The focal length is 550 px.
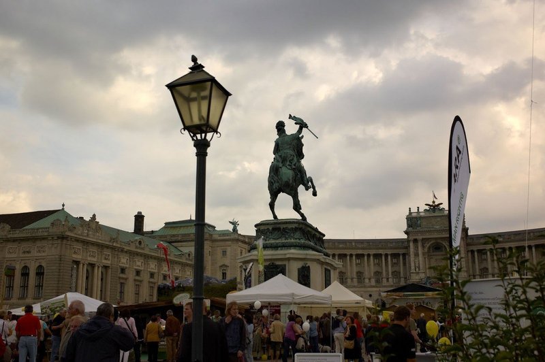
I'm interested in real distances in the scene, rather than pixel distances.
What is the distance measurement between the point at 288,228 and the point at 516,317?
68.2 ft

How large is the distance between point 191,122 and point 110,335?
2.76 metres

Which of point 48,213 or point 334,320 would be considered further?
point 48,213

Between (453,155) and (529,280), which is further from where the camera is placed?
(453,155)

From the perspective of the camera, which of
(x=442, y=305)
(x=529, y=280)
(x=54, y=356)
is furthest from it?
(x=54, y=356)

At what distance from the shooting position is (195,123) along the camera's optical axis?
671 cm

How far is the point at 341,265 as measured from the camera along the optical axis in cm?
3153

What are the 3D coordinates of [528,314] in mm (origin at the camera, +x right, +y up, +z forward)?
(2034, -1064, 4395)

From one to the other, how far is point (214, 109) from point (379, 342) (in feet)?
11.6

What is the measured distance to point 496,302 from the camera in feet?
22.8

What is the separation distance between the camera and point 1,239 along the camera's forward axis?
231 ft

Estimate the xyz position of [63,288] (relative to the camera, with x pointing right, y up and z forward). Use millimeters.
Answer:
(-25289, -12995, 66938)

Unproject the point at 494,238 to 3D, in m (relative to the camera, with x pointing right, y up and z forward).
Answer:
(1.96, -0.51, 4.88)

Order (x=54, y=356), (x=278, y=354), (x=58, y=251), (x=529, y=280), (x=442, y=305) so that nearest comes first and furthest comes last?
(x=529, y=280), (x=442, y=305), (x=54, y=356), (x=278, y=354), (x=58, y=251)

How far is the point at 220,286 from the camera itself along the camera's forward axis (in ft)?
238

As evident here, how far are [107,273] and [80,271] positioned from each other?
24.1 feet

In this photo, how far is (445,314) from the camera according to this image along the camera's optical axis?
512 centimetres

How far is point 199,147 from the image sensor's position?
6.95 metres

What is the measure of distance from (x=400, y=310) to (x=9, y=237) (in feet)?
238

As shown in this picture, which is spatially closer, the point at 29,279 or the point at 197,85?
the point at 197,85

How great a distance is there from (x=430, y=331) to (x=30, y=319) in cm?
990

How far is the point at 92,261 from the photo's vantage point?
73.6 meters

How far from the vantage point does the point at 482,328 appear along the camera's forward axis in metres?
4.34
